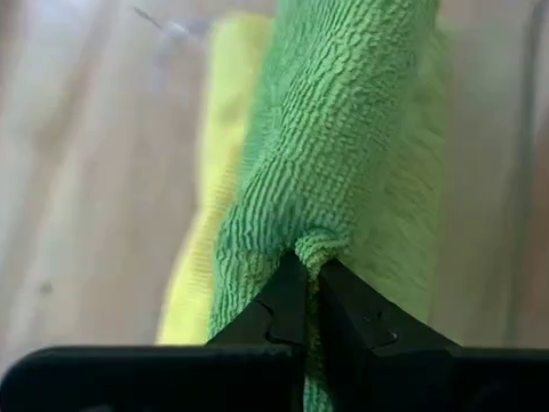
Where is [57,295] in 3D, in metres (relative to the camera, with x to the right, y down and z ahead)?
(-0.130, 0.054, 0.224)

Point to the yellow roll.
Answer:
(214, 182)

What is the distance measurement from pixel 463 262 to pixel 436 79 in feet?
0.257

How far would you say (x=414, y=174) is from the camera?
0.131 metres

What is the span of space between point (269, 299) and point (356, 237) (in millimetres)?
42

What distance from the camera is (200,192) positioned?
0.194 m

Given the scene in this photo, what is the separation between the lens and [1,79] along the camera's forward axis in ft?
0.769

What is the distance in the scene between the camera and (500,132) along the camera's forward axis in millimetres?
154

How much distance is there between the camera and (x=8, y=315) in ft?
0.773

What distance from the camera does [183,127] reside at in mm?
197

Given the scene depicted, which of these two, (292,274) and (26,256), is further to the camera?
(26,256)

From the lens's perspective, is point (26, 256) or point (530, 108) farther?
point (26, 256)

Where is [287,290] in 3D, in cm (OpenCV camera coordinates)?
(0.3, 1.8, 8.0)

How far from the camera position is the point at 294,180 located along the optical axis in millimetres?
101

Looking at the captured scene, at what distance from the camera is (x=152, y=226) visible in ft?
0.669

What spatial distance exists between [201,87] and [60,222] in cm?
11.8

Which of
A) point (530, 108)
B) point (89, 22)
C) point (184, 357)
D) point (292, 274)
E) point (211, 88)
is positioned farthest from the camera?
point (89, 22)

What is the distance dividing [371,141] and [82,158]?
6.98 inches
